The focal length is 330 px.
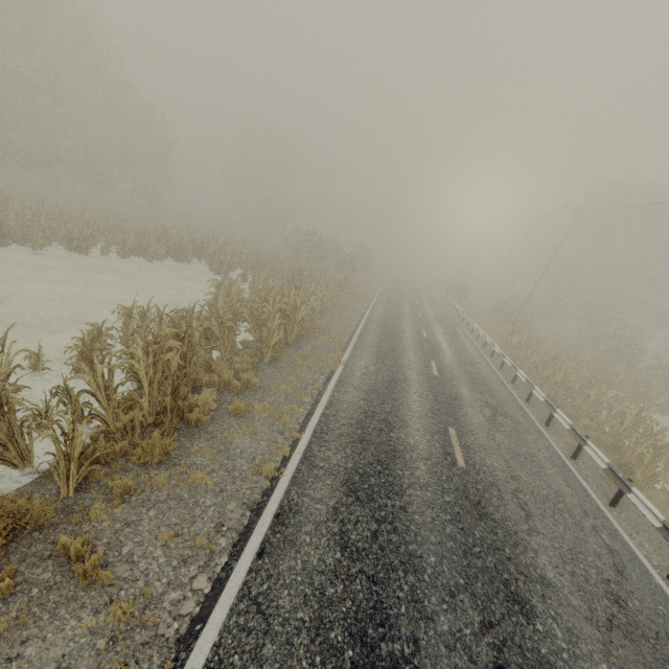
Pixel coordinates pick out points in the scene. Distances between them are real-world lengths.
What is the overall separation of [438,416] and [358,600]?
6348 mm

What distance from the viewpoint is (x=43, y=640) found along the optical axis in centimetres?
338

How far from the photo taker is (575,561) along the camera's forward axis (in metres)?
6.04

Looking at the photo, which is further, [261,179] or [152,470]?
[261,179]

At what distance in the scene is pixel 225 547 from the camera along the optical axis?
4.74m

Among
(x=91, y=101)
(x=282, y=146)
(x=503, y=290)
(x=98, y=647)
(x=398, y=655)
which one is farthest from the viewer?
(x=503, y=290)

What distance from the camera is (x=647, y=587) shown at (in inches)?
237

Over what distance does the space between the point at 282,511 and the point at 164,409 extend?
3009mm

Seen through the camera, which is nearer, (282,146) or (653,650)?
(653,650)

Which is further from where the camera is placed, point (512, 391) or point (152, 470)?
point (512, 391)

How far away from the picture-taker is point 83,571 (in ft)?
12.7

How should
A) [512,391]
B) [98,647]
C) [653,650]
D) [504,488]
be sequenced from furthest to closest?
[512,391]
[504,488]
[653,650]
[98,647]

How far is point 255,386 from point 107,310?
8176mm

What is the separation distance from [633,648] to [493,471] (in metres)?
3.47

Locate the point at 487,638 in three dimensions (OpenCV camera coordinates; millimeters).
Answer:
(1976, 3918, 4316)

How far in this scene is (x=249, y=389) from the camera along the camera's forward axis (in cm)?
900

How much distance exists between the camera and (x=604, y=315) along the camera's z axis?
34.0 metres

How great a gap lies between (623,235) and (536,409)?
33670 millimetres

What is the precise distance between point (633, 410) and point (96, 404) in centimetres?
1730

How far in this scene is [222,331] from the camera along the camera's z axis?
10.3m

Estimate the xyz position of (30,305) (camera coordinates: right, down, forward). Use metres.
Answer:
(-10.65, -1.01, 11.73)

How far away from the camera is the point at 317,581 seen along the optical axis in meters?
4.46
